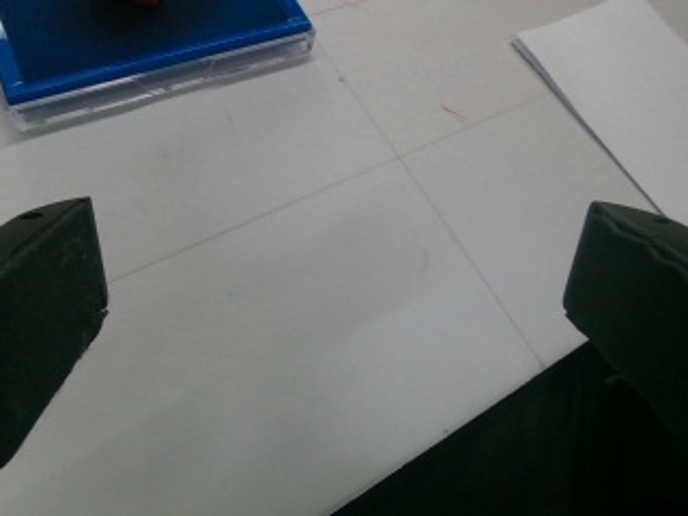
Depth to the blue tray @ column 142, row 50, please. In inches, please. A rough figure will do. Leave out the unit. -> 7
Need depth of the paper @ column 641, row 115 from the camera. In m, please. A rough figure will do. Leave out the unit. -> 0.26
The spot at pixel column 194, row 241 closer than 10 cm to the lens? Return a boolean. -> false
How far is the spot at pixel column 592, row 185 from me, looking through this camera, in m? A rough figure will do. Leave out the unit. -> 0.23
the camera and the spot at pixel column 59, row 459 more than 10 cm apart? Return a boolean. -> true
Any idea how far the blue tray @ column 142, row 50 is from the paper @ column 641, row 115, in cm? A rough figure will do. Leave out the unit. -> 25
